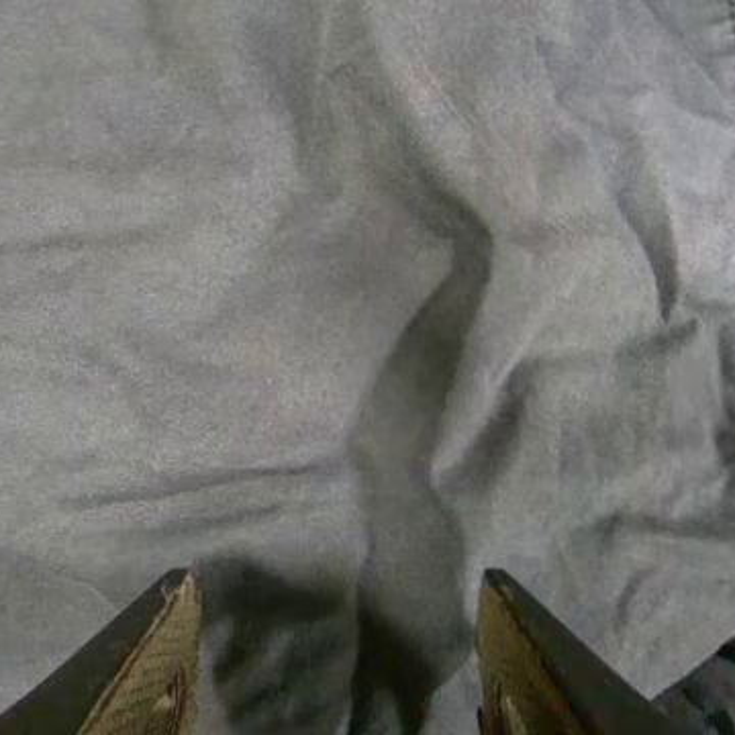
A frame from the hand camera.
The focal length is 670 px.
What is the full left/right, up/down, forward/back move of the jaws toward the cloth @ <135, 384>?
40 millimetres to the left, 13 millimetres up and 44 millimetres forward
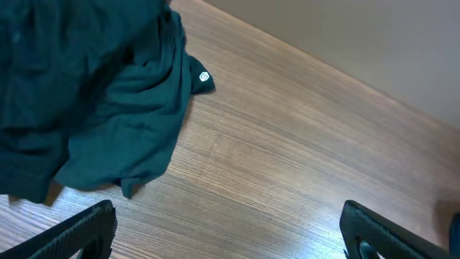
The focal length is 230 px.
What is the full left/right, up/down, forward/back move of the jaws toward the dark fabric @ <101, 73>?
177 millimetres to the left, 2 millimetres up and 248 millimetres forward
